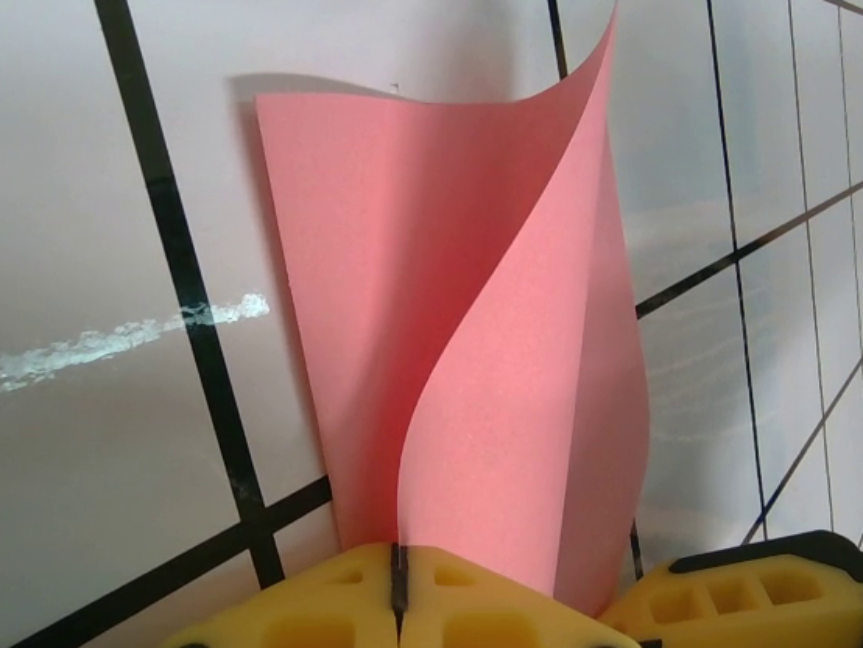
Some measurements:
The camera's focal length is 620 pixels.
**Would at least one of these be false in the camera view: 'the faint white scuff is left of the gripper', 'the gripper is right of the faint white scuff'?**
No.

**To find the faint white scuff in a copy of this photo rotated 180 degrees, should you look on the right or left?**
Right.

